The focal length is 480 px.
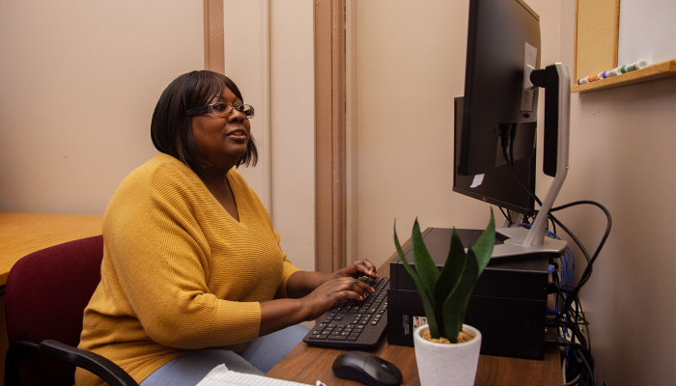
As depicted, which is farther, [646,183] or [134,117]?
[134,117]

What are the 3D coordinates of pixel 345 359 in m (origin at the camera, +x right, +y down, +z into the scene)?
(0.01, 0.26, 0.76)

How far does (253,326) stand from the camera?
1027 millimetres

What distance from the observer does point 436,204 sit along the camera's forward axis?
204cm

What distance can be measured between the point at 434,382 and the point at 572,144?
1.13m

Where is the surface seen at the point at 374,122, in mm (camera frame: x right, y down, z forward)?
(157, -308, 2094)

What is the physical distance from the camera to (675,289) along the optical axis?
794mm

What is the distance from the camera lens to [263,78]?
79.7 inches

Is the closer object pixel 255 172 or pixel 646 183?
pixel 646 183

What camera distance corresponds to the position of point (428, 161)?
2.04 m

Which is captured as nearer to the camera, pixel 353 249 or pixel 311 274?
pixel 311 274

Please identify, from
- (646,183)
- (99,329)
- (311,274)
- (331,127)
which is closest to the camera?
(646,183)

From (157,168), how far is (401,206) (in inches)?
47.8

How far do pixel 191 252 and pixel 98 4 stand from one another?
171cm

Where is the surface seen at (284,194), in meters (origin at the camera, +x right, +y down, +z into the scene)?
(-0.23, 0.01, 2.07)

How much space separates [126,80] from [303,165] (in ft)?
3.06

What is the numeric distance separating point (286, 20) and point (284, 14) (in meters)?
0.03

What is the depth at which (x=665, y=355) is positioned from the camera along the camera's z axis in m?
0.83

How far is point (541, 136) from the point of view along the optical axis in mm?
1792

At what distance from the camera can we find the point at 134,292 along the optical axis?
1.00 metres

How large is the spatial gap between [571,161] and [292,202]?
109cm

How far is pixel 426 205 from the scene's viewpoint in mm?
2057

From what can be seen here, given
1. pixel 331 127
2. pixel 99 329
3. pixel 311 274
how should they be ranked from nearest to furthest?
1. pixel 99 329
2. pixel 311 274
3. pixel 331 127
